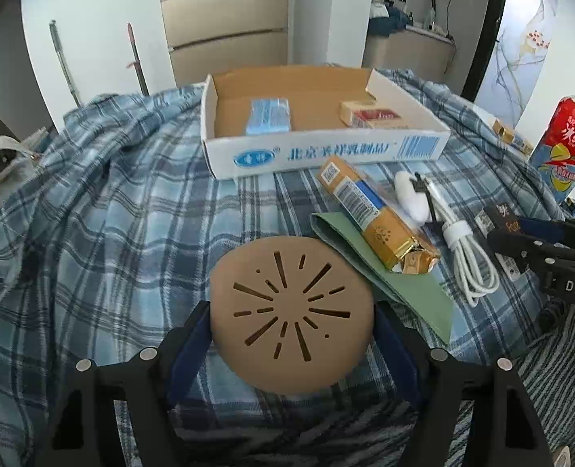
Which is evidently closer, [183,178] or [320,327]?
[320,327]

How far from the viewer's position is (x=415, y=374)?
0.205 feet

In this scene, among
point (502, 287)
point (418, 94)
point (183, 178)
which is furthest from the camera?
point (418, 94)

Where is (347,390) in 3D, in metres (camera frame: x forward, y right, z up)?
(0.112, 0.032, -0.085)

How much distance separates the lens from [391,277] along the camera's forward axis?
11.7cm

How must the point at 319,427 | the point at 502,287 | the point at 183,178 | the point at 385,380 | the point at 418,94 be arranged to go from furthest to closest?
the point at 418,94 > the point at 183,178 > the point at 502,287 > the point at 385,380 > the point at 319,427

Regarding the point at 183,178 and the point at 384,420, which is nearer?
the point at 384,420

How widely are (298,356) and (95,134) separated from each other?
1.120 feet

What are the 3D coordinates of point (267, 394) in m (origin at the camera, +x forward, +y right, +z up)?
(0.110, -0.011, -0.084)

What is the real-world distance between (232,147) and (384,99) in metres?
0.25

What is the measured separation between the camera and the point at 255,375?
3.49 inches

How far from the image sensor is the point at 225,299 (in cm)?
10.5

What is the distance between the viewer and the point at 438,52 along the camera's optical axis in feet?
3.67

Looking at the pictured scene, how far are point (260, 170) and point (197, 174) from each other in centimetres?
6.1

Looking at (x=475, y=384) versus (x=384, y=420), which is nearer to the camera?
(x=475, y=384)

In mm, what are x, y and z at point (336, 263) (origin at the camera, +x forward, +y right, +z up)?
(116, 23, -14)

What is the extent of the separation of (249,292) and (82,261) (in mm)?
159

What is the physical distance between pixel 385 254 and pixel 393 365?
0.187 feet

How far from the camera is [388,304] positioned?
10.4cm

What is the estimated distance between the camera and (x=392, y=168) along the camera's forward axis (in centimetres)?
22.1

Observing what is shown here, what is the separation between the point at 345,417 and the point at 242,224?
13.9 centimetres

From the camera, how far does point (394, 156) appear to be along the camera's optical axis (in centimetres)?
21.8

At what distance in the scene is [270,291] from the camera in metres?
0.11
